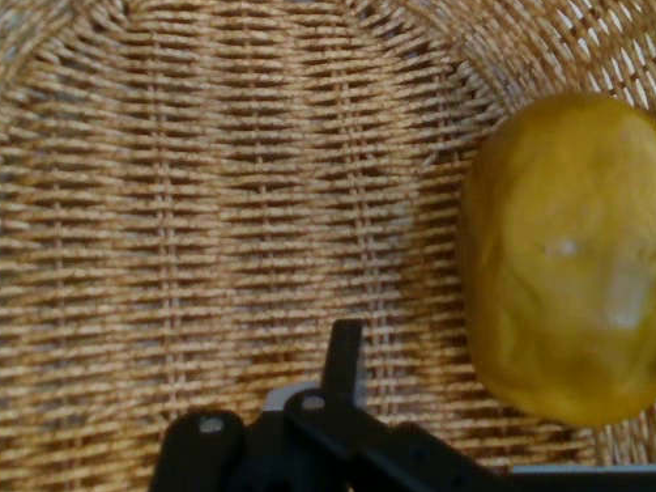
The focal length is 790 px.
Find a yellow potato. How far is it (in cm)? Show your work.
Position in the image: (578, 263)
Endpoints: (556, 96), (597, 424)
Size in pixels = √((597 - 556)² + (424 - 96)²) = 331 px
True size ≈ 8.9 cm
Depth = focal length · true size / size in pixels = 790 · 8.9 / 331 = 21.2 cm
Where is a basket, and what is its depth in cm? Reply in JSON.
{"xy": [238, 92], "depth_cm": 25.1}
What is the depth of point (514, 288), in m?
0.198
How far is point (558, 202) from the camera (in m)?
0.202
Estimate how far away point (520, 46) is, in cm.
27.0
